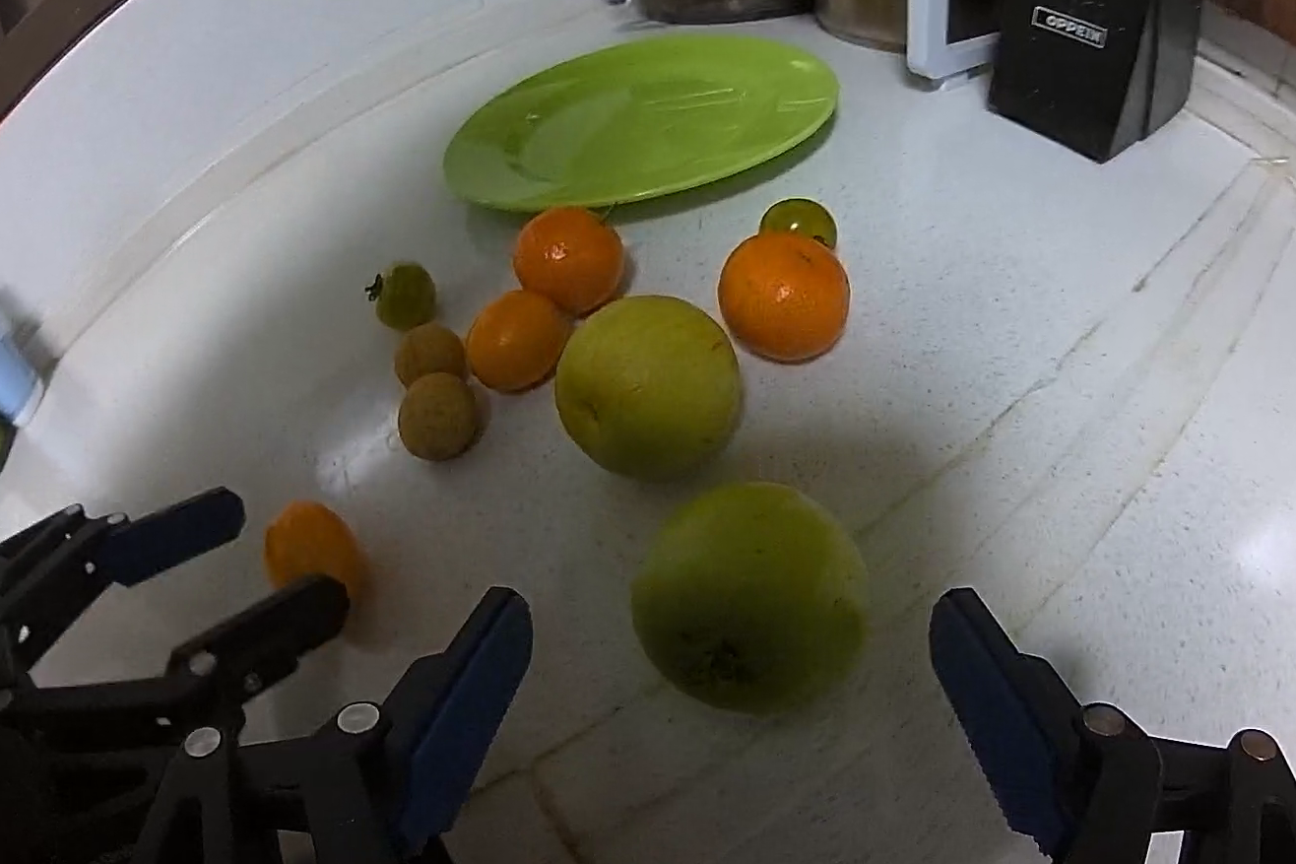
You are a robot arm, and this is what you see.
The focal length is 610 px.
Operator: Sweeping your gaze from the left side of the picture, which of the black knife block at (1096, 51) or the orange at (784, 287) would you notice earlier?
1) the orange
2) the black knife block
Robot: 1)
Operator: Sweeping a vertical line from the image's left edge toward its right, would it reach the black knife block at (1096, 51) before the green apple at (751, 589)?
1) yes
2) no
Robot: 2)
